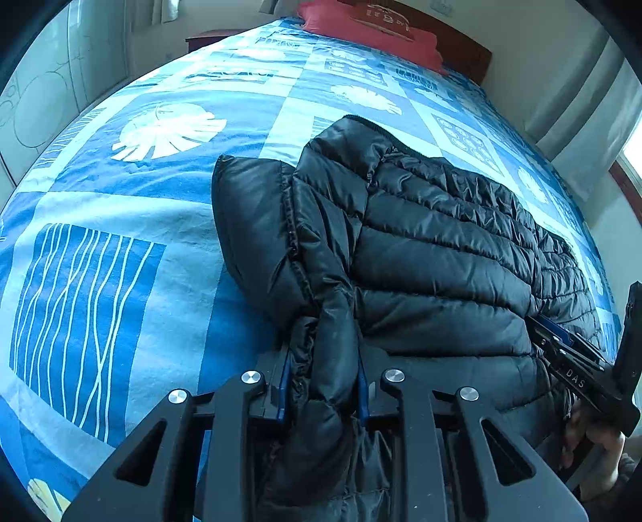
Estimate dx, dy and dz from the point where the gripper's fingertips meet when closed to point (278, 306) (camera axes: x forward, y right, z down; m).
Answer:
(-0.022, -0.020, -0.018)

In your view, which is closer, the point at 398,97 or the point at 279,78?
the point at 279,78

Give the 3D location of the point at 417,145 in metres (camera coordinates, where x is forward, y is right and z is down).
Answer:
(0.320, 0.141, -0.184)

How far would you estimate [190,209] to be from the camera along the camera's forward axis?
0.158 metres

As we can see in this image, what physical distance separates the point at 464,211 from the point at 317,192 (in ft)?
0.383

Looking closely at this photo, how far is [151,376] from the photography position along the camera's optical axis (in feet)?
0.347

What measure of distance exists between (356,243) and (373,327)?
0.153ft

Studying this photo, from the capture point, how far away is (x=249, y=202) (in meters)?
0.119

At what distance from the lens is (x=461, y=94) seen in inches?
28.86

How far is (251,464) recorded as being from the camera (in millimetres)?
45

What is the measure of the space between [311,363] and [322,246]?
0.054 meters

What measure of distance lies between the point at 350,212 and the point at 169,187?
0.144m

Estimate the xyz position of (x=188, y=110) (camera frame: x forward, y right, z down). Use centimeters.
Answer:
(22.7, -16.7, -19.6)

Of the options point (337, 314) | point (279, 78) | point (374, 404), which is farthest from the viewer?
point (279, 78)

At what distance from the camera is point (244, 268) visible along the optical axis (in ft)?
0.374

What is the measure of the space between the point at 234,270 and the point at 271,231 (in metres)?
0.028

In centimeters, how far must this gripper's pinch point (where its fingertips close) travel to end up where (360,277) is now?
3.6

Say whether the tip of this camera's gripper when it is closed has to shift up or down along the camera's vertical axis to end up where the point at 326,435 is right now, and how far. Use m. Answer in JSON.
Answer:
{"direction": "down", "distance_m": 0.021}

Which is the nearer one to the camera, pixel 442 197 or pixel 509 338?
pixel 509 338

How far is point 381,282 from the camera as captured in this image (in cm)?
13.1

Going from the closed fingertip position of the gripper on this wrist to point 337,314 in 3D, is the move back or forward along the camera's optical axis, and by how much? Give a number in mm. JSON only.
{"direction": "back", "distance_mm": 31}

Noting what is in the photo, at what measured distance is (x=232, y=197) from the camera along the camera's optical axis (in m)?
0.119

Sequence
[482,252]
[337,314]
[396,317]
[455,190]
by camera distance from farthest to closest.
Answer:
[455,190] → [482,252] → [396,317] → [337,314]

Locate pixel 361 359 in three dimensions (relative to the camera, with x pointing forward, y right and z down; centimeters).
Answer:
(9.0, 1.5, 3.5)

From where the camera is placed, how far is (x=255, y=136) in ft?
0.736

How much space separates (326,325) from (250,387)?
1.54 inches

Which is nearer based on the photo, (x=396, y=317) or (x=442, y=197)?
(x=396, y=317)
